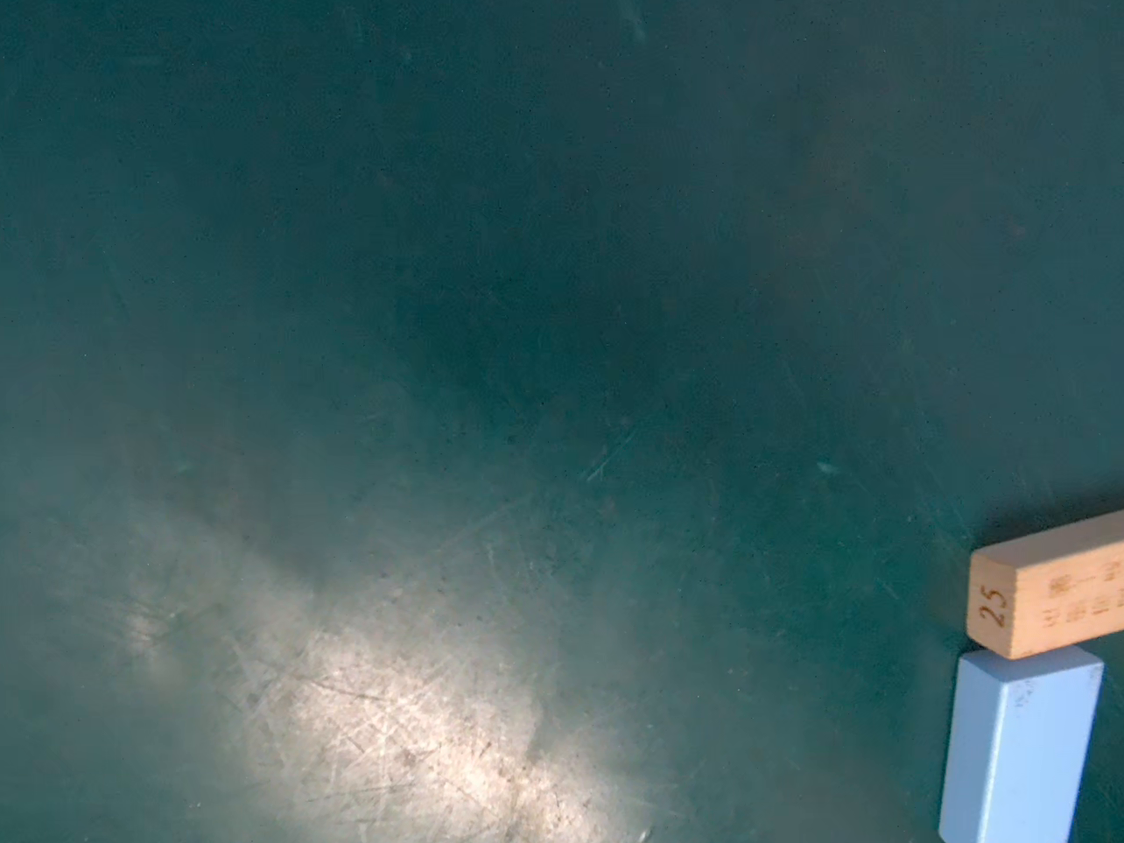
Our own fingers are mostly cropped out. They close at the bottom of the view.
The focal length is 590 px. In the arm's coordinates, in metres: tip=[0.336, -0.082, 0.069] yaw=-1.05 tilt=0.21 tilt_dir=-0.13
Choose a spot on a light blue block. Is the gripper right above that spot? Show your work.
Light blue block: pixel (1022, 729)
Where the gripper would land: (488, 656)
Gap right in the image ~ 0.140 m
Gap up in the image ~ -0.023 m
Image right, in the arm's axes = (cos(yaw), sin(yaw)) = (cos(-1.05), sin(-1.05)) = (0.498, -0.867)
Image up, in the arm's axes = (-sin(yaw), cos(yaw)) = (0.867, 0.498)
Move = gap right * image right + gap up * image up = 0.140 * (0.498, -0.867) + (-0.023) * (0.867, 0.498) = (0.050, -0.133) m
Goal = tip + move = (0.336, -0.082) + (0.050, -0.133) = (0.386, -0.215) m
Distance to move = sqrt(0.050**2 + (-0.133)**2) = 0.142 m
Lined up (within 0.02 m)? 0.142 >= 0.02, so no
